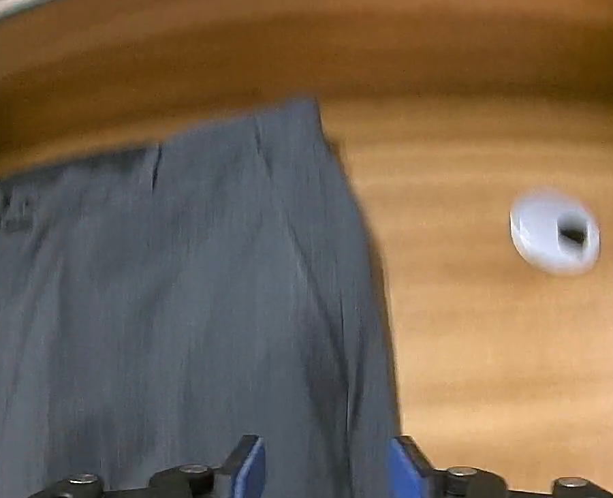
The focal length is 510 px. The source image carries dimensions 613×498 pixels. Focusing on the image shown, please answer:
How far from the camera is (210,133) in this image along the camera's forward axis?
1.204ft

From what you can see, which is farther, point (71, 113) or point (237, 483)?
point (71, 113)

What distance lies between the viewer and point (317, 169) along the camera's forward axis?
1.096ft

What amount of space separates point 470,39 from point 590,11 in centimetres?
10.5

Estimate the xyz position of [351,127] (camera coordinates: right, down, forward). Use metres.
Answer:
(0.034, -0.096, 0.388)

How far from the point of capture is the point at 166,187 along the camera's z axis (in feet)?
1.122

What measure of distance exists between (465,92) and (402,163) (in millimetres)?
116

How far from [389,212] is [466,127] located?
0.112m

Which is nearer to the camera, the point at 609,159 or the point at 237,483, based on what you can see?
the point at 237,483

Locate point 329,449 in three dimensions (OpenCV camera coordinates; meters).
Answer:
(0.011, 0.097, 0.231)

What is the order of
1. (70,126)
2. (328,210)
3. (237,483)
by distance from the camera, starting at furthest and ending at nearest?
(70,126) > (328,210) > (237,483)

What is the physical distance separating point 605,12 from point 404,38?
0.169 metres

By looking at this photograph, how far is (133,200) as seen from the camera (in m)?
0.339

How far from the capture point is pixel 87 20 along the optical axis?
1.143ft

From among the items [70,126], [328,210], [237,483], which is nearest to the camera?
[237,483]

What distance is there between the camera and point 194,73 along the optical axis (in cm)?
40.4

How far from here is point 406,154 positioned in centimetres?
36.0

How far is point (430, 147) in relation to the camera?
0.362 metres

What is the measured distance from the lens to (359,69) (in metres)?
0.403

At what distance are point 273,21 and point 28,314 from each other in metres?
0.277

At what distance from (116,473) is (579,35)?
45.3 cm

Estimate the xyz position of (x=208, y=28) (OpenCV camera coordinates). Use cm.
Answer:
(-8.0, -17.8, 37.4)
